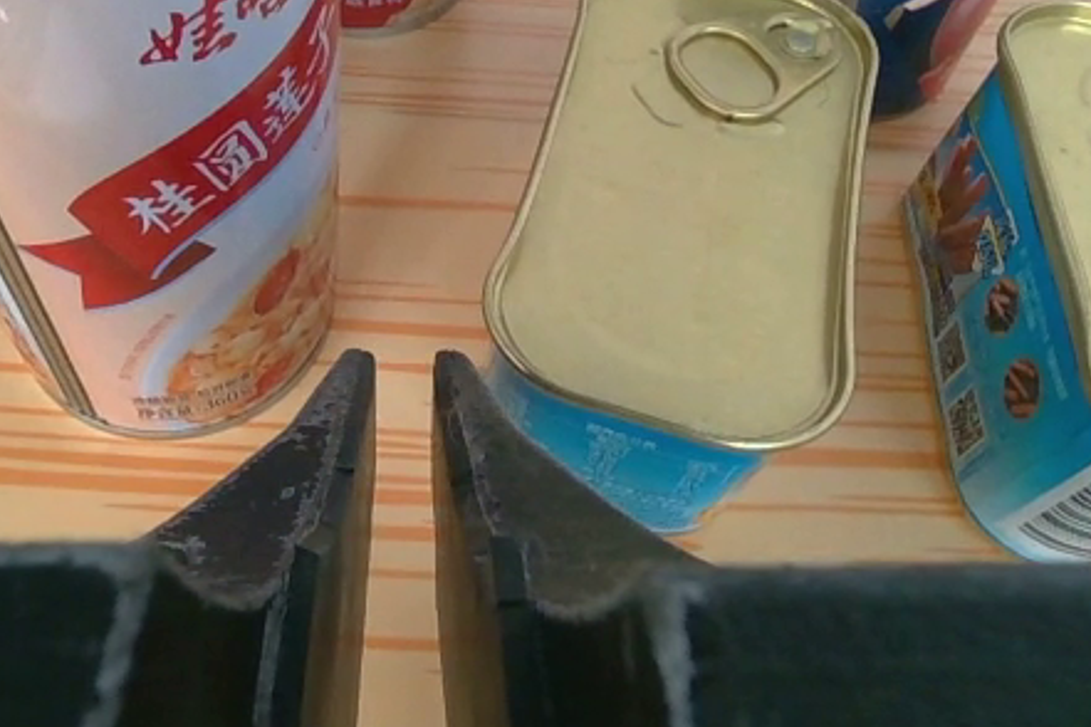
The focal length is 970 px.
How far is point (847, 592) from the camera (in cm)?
3.3
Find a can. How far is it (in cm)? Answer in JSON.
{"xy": [666, 295], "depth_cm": 15.0}
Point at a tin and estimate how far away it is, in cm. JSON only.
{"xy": [1052, 208], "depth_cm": 16.1}
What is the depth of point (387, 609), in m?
0.164
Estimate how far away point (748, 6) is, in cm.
18.3
